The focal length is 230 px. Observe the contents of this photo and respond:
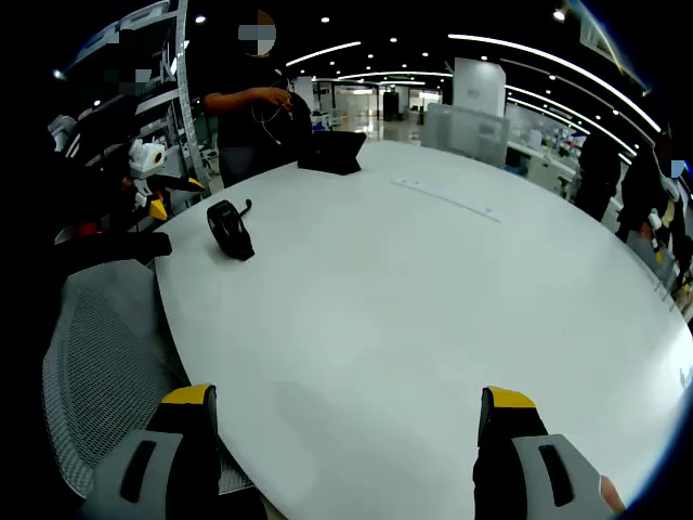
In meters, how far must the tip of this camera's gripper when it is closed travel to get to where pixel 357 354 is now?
0.095

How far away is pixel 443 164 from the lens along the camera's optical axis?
68.3cm

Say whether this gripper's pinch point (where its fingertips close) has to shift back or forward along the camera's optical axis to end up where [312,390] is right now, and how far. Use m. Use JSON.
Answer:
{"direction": "forward", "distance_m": 0.067}

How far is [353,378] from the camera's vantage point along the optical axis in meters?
0.201

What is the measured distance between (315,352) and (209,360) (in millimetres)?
125

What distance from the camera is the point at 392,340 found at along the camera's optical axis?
9.00 inches

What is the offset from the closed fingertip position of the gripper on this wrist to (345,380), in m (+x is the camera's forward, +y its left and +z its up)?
(0.074, 0.007, -0.037)

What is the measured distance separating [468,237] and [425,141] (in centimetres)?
96.8

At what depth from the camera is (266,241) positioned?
37.0 centimetres

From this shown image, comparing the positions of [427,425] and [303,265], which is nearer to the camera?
[427,425]

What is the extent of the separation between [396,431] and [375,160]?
73.8cm

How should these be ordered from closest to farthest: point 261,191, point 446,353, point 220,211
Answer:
point 446,353 → point 220,211 → point 261,191

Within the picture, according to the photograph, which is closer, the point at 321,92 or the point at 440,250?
the point at 440,250

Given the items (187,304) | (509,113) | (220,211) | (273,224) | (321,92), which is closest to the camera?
(187,304)

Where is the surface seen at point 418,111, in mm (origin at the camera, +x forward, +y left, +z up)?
(4523, -1745, 4165)

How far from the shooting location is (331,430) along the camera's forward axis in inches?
6.47

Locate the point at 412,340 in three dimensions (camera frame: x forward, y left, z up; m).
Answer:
(0.227, -0.065, -0.068)

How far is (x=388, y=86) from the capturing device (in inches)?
169.40

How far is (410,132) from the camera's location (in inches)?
160.51

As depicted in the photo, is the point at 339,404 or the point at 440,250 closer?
the point at 339,404

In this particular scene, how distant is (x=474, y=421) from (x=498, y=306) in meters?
0.154

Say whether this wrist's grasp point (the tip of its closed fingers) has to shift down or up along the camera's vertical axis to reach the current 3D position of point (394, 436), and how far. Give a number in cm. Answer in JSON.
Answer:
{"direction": "down", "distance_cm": 7.5}

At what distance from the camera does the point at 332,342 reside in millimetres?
230

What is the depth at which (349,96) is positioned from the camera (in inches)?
163.87

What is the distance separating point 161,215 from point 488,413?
47.2 cm

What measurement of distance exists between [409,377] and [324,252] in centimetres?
21.3

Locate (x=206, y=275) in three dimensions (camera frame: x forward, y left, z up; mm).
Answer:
(315, 228, 0)
